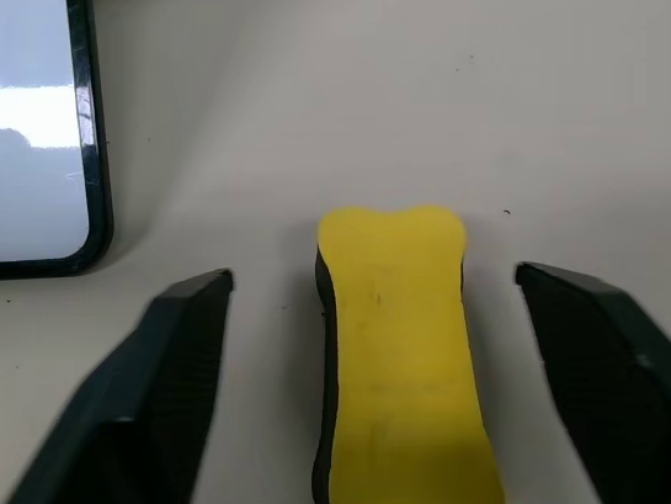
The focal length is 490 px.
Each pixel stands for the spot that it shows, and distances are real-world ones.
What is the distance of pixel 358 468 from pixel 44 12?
0.13 meters

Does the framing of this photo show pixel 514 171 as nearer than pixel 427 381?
No

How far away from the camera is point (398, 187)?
0.445 ft

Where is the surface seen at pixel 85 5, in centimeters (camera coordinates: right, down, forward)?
(-6.1, -6.0, 11.4)

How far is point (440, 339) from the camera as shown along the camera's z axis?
0.349 ft

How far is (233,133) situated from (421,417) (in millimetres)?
88

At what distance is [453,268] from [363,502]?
0.05m

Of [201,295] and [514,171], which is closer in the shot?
[201,295]

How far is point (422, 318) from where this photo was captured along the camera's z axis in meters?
0.11

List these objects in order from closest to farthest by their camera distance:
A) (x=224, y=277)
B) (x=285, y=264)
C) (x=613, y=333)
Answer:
(x=613, y=333)
(x=224, y=277)
(x=285, y=264)

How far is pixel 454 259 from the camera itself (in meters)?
0.11

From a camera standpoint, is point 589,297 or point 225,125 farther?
point 225,125

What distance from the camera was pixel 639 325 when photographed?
7.3 cm

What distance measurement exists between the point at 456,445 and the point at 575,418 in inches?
0.97

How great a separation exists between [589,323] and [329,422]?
54mm

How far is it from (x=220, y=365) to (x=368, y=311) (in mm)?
34

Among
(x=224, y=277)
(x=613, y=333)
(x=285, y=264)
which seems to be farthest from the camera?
(x=285, y=264)

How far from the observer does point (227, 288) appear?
9.5 cm

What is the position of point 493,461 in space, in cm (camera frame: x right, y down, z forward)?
(3.1, 4.1, 9.7)

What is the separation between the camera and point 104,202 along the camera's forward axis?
4.68 inches

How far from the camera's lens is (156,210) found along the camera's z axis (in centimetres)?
12.8

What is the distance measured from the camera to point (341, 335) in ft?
0.34

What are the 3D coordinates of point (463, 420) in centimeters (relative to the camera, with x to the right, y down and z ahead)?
(2.6, 3.4, 10.0)
